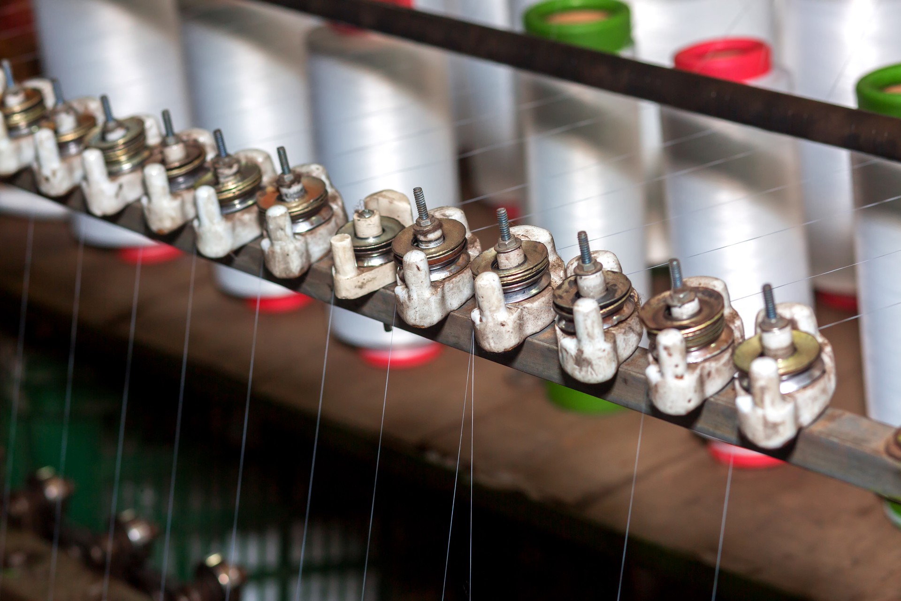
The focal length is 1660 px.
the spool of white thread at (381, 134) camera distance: 120.8 cm.
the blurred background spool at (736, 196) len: 27.5 cm.
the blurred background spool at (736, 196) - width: 8.4 cm.
